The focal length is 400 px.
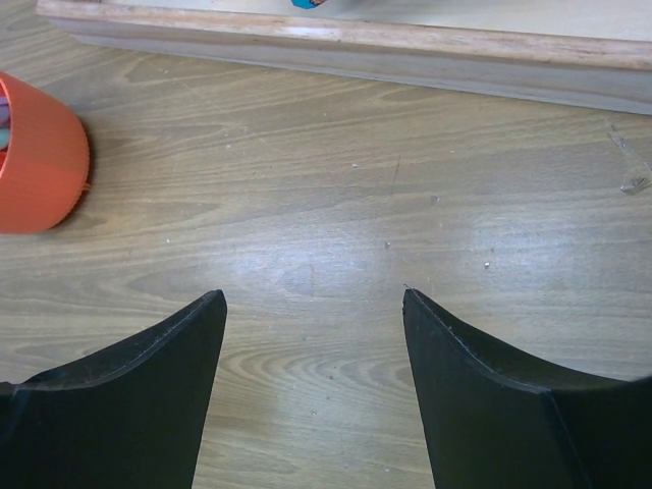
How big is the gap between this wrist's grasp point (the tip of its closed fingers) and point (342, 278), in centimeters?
16.1

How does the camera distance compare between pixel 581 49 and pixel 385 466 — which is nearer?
pixel 581 49

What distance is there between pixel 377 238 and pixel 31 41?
48.4cm

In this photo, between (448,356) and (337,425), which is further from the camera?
(337,425)

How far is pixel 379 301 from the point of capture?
0.976ft

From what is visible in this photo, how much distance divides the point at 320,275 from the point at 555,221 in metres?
0.170

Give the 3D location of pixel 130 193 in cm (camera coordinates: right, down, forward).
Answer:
(-19.4, -5.3, 39.0)

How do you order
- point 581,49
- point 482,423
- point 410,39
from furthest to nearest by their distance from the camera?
point 410,39 → point 581,49 → point 482,423

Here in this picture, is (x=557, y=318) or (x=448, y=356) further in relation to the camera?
(x=557, y=318)

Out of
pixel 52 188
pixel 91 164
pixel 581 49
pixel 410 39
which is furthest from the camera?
pixel 91 164

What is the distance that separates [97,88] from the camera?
16.62 inches

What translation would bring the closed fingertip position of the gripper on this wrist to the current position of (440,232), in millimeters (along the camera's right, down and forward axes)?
(87, -30, 139)

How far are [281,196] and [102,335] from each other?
22.6 cm

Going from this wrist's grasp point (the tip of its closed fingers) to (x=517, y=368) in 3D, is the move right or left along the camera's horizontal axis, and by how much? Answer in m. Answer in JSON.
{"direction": "right", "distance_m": 0.042}

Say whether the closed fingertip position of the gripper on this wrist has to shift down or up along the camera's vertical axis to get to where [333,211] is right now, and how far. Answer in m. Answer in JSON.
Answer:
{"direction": "up", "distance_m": 0.047}

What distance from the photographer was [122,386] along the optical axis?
75 mm

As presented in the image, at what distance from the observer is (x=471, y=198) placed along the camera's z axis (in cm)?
28.4

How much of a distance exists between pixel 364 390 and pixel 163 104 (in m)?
0.323

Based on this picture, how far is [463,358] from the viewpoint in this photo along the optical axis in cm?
8.3

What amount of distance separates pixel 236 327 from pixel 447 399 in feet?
0.867

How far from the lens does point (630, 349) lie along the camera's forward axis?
24.3 cm

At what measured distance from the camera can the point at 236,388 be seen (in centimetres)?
32.9

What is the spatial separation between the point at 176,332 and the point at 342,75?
281 millimetres

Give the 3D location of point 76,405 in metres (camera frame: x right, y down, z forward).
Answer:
(-0.039, 0.025, 0.061)

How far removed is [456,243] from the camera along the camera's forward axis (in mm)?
284

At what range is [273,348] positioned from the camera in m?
0.322

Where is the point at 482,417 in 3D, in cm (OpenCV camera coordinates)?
(2.8, 3.2, 7.3)
